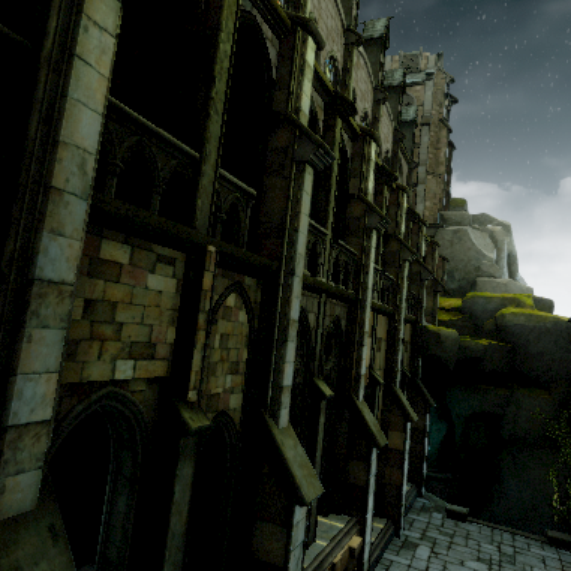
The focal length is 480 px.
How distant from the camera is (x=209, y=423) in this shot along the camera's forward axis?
7.24 metres

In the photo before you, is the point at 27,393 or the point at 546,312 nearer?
the point at 27,393

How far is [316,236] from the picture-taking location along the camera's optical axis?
39.8 feet

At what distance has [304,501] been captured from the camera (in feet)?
29.2

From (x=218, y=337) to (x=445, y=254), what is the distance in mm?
34437

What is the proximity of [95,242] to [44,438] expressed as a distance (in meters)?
2.21

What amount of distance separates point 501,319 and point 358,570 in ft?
66.8

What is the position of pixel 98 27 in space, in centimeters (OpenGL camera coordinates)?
(-195, 268, -470)

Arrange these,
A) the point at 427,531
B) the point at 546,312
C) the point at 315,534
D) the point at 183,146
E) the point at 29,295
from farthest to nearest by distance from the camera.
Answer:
1. the point at 546,312
2. the point at 427,531
3. the point at 315,534
4. the point at 183,146
5. the point at 29,295

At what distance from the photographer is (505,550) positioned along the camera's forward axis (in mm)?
19983

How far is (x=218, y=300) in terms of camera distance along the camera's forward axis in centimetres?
816

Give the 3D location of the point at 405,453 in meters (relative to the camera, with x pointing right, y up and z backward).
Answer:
(4.68, -6.59, -19.86)

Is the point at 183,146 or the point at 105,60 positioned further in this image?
the point at 183,146

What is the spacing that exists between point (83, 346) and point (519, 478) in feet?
89.6

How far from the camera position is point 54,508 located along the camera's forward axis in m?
4.68

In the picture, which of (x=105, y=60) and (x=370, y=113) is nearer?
(x=105, y=60)

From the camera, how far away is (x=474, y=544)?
20116 millimetres

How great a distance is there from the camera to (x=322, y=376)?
1364 centimetres

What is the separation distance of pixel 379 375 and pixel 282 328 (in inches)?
438

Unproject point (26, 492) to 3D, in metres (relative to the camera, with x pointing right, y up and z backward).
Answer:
(-2.41, -1.90, -4.41)

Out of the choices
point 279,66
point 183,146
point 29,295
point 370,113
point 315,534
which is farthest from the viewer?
point 370,113

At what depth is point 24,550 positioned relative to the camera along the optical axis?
4.23 meters

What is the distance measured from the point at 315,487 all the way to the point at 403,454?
37.9 ft
